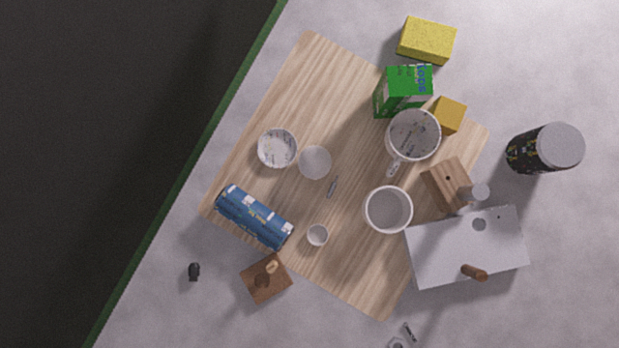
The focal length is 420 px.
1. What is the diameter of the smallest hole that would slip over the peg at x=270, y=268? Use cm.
1.5 cm
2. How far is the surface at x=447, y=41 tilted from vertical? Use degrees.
89°
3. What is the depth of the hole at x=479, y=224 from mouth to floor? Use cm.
1.2 cm
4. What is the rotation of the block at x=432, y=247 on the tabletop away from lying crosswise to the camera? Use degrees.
13°
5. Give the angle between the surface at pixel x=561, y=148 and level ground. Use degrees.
0°
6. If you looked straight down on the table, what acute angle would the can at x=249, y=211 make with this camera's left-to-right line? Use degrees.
35°
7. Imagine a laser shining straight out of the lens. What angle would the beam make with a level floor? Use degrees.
85°
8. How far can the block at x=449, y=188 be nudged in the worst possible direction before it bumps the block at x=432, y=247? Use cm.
1.0 cm
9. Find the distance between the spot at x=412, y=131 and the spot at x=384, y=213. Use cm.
15.0 cm
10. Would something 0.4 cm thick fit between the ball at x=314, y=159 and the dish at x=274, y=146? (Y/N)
Y
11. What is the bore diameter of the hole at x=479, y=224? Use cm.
2.4 cm
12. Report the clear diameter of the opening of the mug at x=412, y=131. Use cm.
7.9 cm
